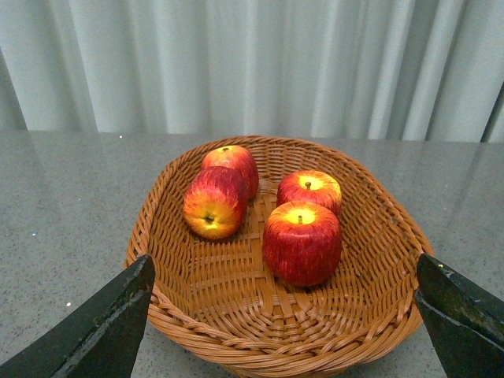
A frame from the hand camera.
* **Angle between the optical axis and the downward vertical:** 62°
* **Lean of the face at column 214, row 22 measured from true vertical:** 3°
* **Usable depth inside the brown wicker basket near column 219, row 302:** 0.06 metres
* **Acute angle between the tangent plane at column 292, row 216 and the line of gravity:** 80°
